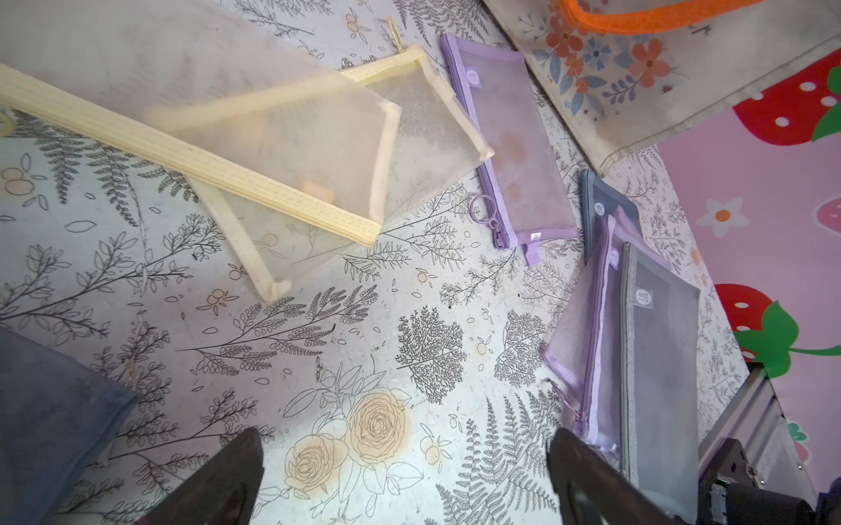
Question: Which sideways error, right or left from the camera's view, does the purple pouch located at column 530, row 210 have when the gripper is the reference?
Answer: Right.

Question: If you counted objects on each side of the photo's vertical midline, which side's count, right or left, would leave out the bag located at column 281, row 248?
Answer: Right.

